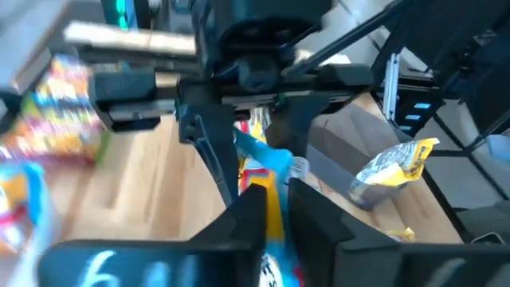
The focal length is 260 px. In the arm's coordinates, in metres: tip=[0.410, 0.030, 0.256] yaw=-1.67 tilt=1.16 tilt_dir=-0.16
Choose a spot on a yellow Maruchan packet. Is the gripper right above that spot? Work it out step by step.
Yellow Maruchan packet: pixel (395, 167)
Where the gripper would land: below the picture
Offset right in the picture ≈ 0.200 m
Offset up in the picture ≈ 0.167 m
Picture right, in the arm's axes = (cos(yaw), sin(yaw)) = (cos(-1.67), sin(-1.67)) = (-0.099, -0.995)
Picture up, in the arm's axes = (-sin(yaw), cos(yaw)) = (0.995, -0.099)
Move = offset right * picture right + offset up * picture up = 0.200 * (-0.099, -0.995) + 0.167 * (0.995, -0.099) = (0.146, -0.216) m
New position = tip + move = (0.410, 0.030) + (0.146, -0.216) = (0.556, -0.186) m
Distance to move = sqrt(0.146^2 + (-0.216)^2) = 0.261 m
Lined up (within 0.02 m)? 0.261 >= 0.02, so no
